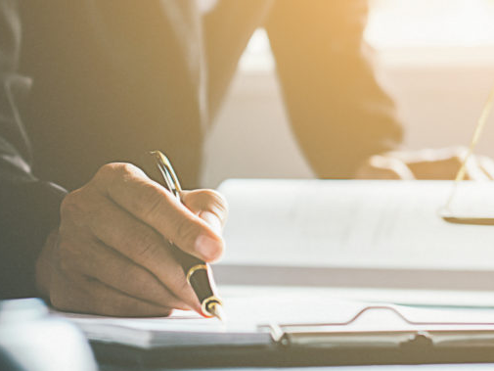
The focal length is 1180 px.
1. How far do you reckon the clipboard at (368, 347) is from the fountain pen at (186, 258)?
around 7.2 inches
2. Can you tell how far the fountain pen at (186, 258) is from the camera?
around 28.6 inches
3. Can you measure the open book at (426, 240) to the white document at (315, 313)?
around 12.8 inches
